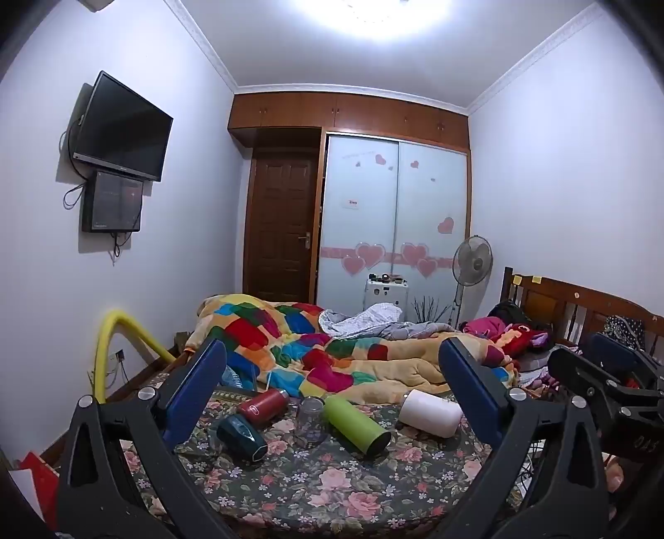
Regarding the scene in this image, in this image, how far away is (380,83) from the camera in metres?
2.026

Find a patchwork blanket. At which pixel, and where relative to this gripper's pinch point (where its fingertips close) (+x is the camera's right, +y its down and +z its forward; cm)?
[315, 353], offset (-6.6, 29.4, 81.4)

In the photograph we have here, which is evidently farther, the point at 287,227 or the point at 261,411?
the point at 287,227

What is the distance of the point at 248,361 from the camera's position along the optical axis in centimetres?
81.7

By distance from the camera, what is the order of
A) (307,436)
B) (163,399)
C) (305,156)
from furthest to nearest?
1. (305,156)
2. (307,436)
3. (163,399)

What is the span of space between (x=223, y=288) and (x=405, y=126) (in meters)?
2.615

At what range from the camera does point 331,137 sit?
90.77 inches

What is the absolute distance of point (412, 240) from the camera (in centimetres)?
239.2

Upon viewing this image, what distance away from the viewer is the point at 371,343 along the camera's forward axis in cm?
104.6

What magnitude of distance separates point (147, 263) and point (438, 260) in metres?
2.483

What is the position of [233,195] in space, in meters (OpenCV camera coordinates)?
(-1.156, -0.847, 2.751)

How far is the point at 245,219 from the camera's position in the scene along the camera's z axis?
9.789ft

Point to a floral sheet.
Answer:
(315, 489)

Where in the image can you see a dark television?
[122,128]

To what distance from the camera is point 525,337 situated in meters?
0.969

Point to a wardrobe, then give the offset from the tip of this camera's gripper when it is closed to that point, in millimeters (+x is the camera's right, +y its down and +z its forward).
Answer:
(395, 215), offset (601, -532, 2243)

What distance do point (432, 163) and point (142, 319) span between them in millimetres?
2809

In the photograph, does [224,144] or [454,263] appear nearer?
[454,263]

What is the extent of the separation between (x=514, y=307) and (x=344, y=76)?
2.450 metres

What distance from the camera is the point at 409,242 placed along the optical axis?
2.395 metres

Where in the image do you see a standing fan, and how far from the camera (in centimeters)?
(472, 259), 186.3 centimeters

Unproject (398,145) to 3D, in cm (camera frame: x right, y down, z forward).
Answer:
(65.8, -122.2, 229.1)
